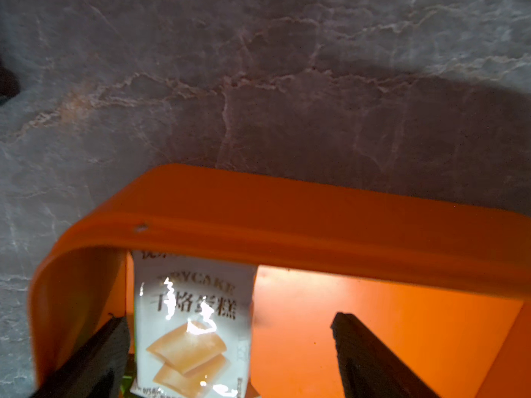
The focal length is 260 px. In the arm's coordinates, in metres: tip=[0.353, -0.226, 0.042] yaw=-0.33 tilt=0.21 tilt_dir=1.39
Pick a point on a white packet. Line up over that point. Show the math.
White packet: pixel (193, 294)
Where the gripper would land: (232, 328)
Gap right in the image ~ -0.013 m
Gap up in the image ~ 0.017 m
Image right, in the arm's axes = (cos(yaw), sin(yaw)) = (cos(-0.33), sin(-0.33)) = (0.946, -0.324)
Image up, in the arm's axes = (-sin(yaw), cos(yaw)) = (0.324, 0.946)
Move = gap right * image right + gap up * image up = -0.013 * (0.946, -0.324) + 0.017 * (0.324, 0.946) = (-0.007, 0.020) m
Goal = tip + move = (0.353, -0.226) + (-0.007, 0.020) = (0.346, -0.206) m
Length of the move = sqrt((-0.007)**2 + 0.020**2) = 0.021 m
Lined up before the move (within 0.02 m)? 0.021 >= 0.02, so no
